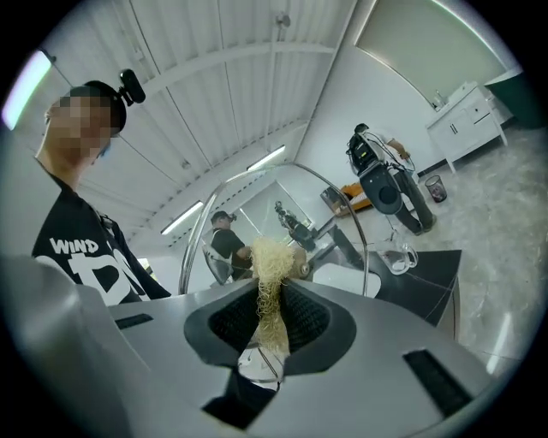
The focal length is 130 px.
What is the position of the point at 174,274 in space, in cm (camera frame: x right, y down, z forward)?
(-328.3, 191.7, 343.0)

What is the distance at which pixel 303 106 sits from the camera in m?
2.59

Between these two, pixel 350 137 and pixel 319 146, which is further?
pixel 319 146

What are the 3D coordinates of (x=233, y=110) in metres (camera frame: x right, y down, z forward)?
(-0.649, -1.686, 1.680)

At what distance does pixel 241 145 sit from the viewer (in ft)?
8.36

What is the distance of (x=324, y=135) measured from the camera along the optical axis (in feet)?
10.01

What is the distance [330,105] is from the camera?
2319 mm

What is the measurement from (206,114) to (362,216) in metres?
3.47

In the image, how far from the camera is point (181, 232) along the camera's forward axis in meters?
3.69

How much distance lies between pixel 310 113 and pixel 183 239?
5.44m

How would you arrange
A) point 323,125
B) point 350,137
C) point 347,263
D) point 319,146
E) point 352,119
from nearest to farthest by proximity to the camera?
point 347,263 < point 352,119 < point 350,137 < point 323,125 < point 319,146

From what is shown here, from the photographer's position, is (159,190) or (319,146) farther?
(319,146)

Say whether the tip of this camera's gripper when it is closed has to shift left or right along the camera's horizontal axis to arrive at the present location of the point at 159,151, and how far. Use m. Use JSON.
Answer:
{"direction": "left", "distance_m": 1.605}

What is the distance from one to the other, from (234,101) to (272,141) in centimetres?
141.3

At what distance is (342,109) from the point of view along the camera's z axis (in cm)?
217.1

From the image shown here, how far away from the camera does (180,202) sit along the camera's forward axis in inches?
92.56

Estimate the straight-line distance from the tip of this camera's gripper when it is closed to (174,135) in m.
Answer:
2.17

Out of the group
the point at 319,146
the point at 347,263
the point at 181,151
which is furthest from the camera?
the point at 319,146

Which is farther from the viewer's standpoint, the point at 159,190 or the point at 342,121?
the point at 342,121

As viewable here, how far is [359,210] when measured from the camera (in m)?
2.99

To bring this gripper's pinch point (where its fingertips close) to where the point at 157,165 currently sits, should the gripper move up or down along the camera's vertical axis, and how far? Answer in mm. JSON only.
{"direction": "up", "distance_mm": 824}

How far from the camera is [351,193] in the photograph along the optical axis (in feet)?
10.48

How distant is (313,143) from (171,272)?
240.42 inches

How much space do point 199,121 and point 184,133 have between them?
272 millimetres

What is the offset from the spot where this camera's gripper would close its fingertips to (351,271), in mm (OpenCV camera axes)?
(317, 170, 343)

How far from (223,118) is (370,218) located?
3.18 metres

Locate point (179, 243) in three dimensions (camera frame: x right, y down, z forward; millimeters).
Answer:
(-3299, 954, 3883)
